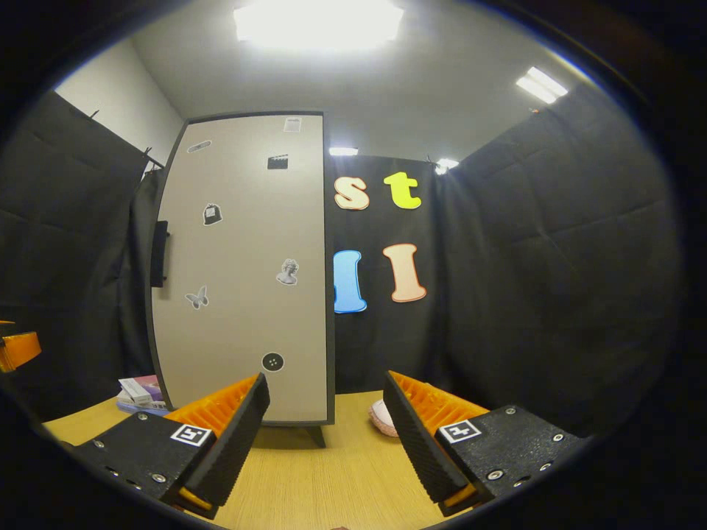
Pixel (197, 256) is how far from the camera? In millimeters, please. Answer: Close to 378 mm.
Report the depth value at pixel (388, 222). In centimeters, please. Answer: I'd estimate 119.2 cm.
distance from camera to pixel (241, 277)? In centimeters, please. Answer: Depth: 39.5 cm.
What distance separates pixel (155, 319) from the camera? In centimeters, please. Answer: Somewhere near 33.9 cm.
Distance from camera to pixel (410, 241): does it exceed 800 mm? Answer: yes
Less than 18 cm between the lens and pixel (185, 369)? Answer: no
